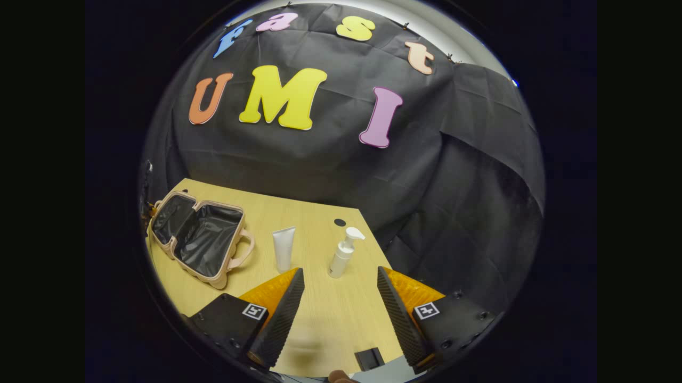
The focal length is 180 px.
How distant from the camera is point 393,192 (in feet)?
3.047

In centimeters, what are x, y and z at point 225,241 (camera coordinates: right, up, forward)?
(-32.6, -11.3, 42.0)

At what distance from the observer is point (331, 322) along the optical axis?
34.4 cm

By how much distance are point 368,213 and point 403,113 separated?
2.097ft

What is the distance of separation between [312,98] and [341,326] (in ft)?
2.960

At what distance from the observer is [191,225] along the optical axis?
396 millimetres

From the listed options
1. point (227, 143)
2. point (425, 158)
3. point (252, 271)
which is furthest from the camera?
point (425, 158)

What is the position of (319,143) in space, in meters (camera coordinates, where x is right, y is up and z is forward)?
(-0.081, 0.314, 0.713)

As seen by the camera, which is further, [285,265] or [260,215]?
[260,215]

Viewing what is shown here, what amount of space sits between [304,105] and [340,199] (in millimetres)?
549

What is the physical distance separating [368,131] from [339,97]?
0.725 feet

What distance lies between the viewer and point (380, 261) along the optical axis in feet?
2.018

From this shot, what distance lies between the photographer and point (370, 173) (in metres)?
0.840

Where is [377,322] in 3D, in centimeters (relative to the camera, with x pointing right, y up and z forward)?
(10.8, -35.7, 37.0)

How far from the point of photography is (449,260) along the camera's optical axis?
731 millimetres

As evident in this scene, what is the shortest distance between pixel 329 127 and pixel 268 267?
0.651m

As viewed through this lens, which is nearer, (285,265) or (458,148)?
(285,265)

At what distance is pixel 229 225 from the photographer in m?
0.492

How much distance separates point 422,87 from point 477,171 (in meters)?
0.552

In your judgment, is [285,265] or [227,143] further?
[227,143]

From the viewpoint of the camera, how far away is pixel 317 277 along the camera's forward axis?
478 mm

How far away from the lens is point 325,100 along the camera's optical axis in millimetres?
608

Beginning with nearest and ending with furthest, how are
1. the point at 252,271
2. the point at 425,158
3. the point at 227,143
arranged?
the point at 252,271 → the point at 227,143 → the point at 425,158
